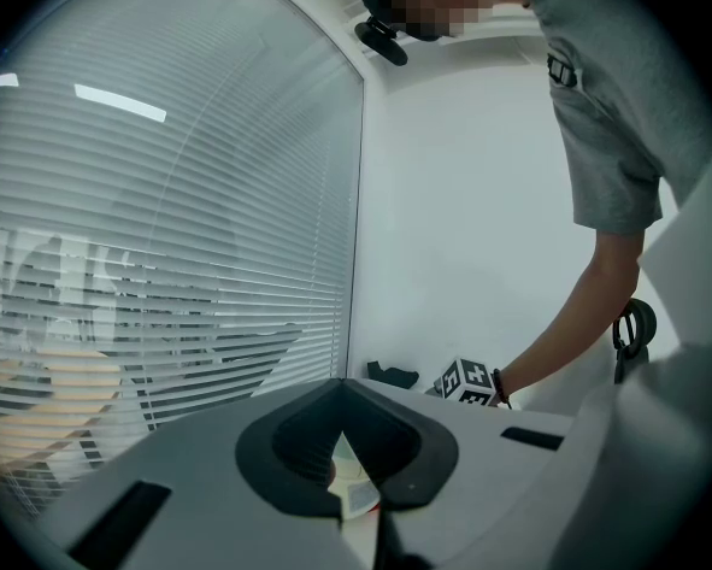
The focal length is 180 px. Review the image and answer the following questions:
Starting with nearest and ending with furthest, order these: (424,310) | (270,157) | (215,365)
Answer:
(215,365) < (270,157) < (424,310)

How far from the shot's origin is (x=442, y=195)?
2.048 feet

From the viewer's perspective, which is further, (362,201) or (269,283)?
(362,201)

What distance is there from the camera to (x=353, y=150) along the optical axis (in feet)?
2.209

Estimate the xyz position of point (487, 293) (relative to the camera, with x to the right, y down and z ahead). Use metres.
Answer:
(0.449, 0.027, 0.549)

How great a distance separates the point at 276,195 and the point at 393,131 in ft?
2.294

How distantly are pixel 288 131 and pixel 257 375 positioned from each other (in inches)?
24.85

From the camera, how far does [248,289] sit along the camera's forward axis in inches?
13.65

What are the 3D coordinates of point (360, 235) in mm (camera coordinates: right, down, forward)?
(19, -194, 697)

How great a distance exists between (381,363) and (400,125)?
3.502ft

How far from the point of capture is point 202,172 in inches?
9.64

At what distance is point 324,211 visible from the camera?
541 mm

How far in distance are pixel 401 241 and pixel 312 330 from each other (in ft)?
1.492

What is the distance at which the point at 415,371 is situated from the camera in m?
0.626

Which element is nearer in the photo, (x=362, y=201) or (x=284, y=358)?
(x=284, y=358)

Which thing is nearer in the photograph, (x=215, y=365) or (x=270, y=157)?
(x=215, y=365)

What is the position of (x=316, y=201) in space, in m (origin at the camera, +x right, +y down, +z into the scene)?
(-0.117, -0.249, 0.508)

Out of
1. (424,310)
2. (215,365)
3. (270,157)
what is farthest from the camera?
(424,310)

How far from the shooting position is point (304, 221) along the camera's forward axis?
47.4cm

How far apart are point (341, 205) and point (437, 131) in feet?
1.885

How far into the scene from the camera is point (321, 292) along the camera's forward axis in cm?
53.5

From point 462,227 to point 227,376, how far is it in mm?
811

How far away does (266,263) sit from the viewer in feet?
1.253
